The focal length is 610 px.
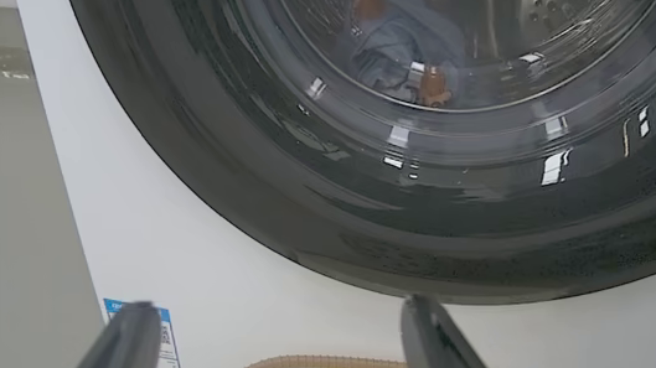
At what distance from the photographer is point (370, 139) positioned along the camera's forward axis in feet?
1.35

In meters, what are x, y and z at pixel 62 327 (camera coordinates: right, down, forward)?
(-0.307, 0.167, 0.673)

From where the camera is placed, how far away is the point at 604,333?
464mm

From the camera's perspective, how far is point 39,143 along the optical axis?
3.335 ft

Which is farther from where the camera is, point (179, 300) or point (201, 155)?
point (179, 300)

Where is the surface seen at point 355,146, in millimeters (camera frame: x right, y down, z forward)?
(18, -24, 410)

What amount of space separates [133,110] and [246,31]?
8.9 centimetres

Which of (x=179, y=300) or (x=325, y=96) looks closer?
(x=325, y=96)

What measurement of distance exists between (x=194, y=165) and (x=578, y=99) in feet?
0.82

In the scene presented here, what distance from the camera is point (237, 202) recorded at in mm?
413

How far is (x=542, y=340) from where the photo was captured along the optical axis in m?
0.48

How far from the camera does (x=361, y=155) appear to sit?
16.12 inches

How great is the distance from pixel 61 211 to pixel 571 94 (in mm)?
716

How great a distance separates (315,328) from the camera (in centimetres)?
51.2

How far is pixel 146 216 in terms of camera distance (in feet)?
1.55

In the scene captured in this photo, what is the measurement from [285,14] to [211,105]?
76mm

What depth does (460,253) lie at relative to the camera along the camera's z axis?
1.308ft

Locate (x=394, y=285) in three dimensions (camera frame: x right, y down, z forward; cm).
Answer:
(4.6, 7.2, 42.2)

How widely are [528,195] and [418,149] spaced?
76 mm

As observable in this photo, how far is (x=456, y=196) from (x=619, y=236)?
0.324 feet
